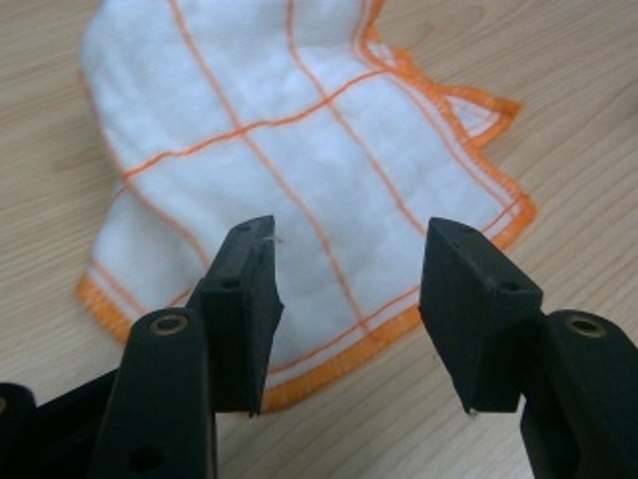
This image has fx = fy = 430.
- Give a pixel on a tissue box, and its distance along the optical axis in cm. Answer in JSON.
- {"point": null, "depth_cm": null}
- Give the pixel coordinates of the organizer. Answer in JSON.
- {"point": null}
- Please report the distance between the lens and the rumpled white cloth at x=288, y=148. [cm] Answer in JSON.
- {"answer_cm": 16.1}
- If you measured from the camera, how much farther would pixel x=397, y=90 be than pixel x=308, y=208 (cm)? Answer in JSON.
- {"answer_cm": 3.1}
